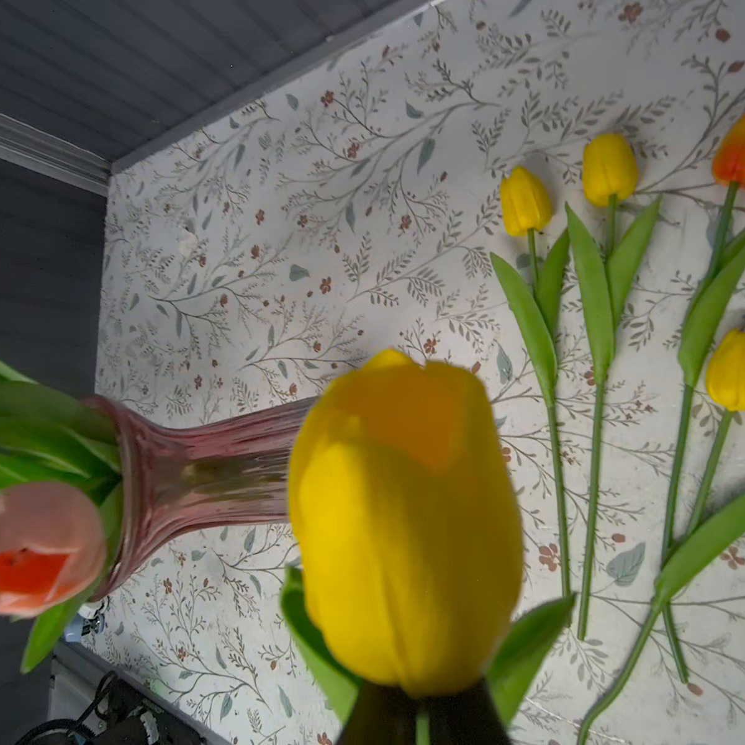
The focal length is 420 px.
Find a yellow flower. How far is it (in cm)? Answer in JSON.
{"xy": [743, 365], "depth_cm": 23.1}
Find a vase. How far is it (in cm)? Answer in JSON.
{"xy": [205, 477], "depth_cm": 25.4}
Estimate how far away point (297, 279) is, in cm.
45.3
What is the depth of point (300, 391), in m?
0.441
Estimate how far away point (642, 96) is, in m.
0.285
